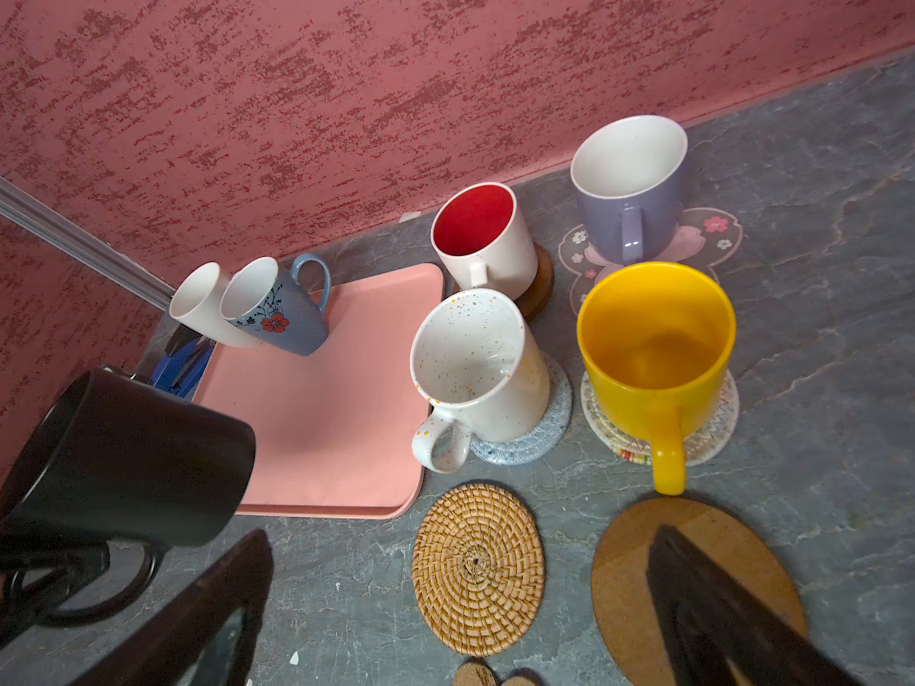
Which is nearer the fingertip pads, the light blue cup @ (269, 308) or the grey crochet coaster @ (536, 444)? grey crochet coaster
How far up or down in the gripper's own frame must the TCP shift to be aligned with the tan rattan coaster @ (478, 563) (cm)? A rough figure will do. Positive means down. 19
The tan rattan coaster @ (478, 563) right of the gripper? Yes
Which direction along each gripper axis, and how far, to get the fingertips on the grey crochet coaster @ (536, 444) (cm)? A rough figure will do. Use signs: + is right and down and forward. (7, 13, 18)
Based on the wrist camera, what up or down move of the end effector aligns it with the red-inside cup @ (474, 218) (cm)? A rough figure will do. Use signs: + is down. -1
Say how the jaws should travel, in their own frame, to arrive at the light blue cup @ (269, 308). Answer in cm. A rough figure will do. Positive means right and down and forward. (-19, 8, 32)
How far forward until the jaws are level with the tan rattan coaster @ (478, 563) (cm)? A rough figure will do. 13
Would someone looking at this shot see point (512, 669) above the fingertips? No
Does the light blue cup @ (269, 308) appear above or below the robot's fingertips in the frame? Above
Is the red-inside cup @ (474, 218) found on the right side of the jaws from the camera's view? Yes
